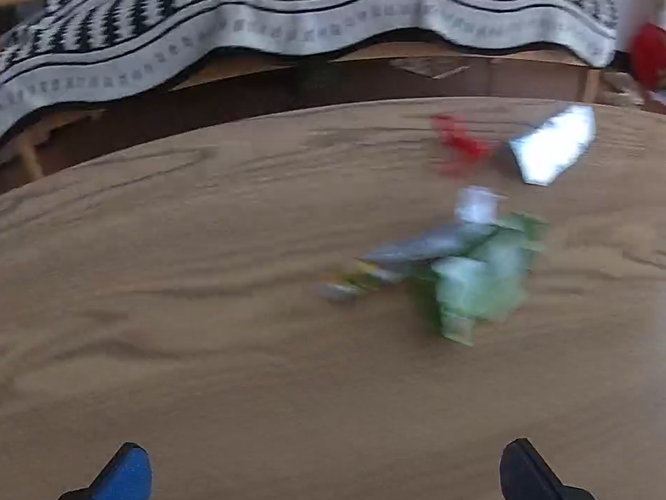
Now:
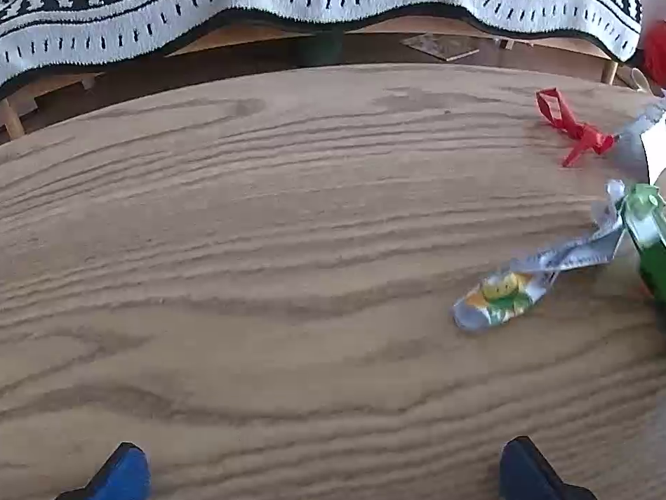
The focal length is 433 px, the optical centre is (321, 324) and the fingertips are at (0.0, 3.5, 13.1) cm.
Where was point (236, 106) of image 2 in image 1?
[200, 153]
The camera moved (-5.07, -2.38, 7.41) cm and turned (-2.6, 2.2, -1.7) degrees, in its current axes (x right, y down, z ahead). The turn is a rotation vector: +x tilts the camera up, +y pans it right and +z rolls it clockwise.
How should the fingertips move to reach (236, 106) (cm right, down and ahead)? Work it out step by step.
Same point in image 1: (200, 153)
Lens distortion: too large to triangulate
Depth by eye ≈ 22.2 cm
Right of the camera ≈ -4.9 cm
Down from the camera ≈ -12.5 cm
From the fingertips = (right, down, depth) - fingertips = (-4.9, -12.5, 22.2) - (0.0, 3.5, 13.1) = (-4.9, -16.0, 9.1) cm
Between the fingers? no
